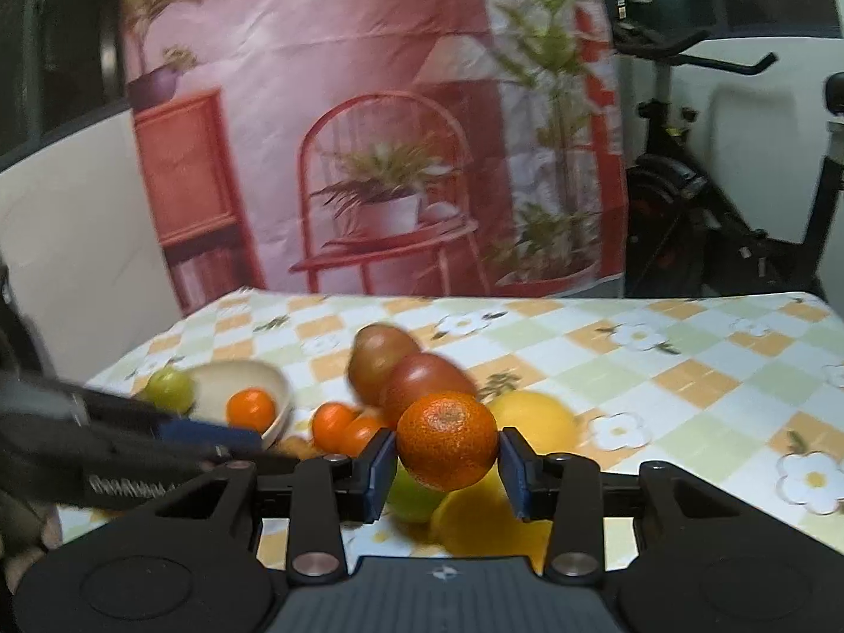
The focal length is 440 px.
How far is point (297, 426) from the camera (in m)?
0.33
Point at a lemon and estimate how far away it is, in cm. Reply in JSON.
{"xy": [547, 425], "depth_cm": 22.1}
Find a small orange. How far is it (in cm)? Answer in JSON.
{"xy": [445, 433], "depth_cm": 13.2}
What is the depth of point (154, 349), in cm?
52.8
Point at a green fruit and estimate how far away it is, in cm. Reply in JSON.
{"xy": [169, 388], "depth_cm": 33.5}
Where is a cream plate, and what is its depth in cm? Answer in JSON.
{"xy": [218, 380], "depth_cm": 38.6}
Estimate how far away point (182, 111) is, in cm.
71.7
